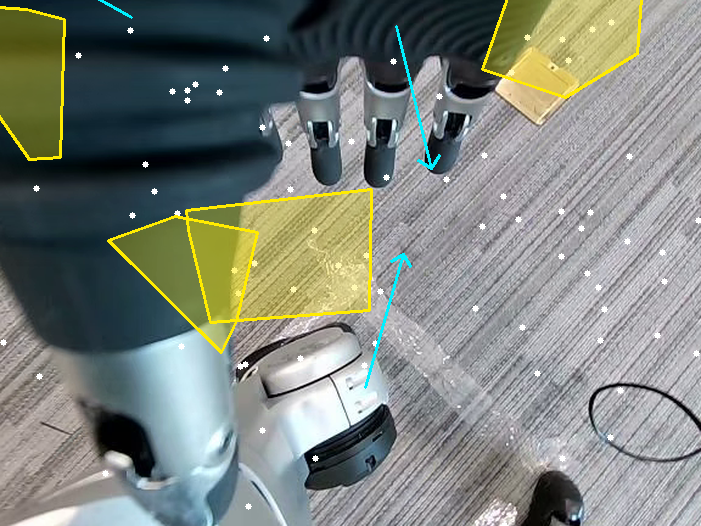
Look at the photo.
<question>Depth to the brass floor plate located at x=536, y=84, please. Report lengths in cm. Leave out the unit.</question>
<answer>71.5</answer>
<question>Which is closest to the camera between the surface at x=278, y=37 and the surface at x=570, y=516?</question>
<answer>surface at x=278, y=37</answer>
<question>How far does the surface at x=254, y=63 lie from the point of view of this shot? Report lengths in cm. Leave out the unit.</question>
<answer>6.3</answer>
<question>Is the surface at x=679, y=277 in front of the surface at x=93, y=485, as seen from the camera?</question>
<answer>No.</answer>
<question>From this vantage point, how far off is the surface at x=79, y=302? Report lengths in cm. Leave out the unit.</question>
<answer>6.7</answer>
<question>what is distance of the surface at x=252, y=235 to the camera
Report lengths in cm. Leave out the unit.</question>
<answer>69.0</answer>
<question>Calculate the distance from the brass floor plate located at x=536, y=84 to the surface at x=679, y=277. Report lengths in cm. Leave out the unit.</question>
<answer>44.1</answer>
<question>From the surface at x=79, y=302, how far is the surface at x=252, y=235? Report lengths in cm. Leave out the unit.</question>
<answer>64.0</answer>
